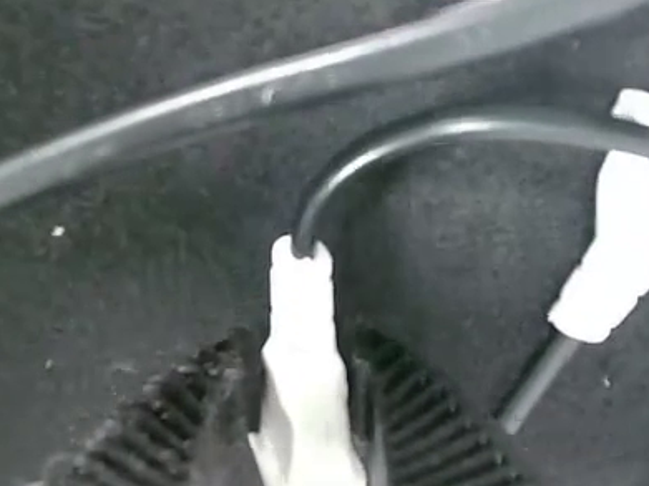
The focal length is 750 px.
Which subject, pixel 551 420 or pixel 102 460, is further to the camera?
pixel 551 420

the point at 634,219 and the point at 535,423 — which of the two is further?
the point at 535,423

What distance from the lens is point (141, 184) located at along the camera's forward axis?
11.4 centimetres

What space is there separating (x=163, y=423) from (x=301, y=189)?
0.129 ft

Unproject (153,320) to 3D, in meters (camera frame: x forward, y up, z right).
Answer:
(0.128, -0.013, -0.029)

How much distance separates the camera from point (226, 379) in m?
0.110

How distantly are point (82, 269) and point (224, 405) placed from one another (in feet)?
0.115

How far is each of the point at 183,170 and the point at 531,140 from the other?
0.166 ft

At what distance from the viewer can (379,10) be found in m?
0.100

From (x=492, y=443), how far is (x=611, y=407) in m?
0.046

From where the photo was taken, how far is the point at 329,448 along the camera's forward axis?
115 millimetres

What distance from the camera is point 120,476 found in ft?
0.309

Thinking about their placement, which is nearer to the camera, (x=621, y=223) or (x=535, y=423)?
(x=621, y=223)

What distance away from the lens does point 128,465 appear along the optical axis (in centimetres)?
9.6

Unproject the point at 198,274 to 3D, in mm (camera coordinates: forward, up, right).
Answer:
(123, -5, -21)

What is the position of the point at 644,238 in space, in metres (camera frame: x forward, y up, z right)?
(0.108, 0.001, 0.045)

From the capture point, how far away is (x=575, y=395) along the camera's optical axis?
5.28 inches

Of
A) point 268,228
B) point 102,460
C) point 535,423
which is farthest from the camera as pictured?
point 535,423

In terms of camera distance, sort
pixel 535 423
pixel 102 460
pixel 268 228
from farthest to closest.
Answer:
pixel 535 423 → pixel 268 228 → pixel 102 460

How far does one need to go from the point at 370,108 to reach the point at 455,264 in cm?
3.0

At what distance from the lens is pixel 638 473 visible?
144 mm

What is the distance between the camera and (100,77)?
106mm

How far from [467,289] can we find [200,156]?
48 mm
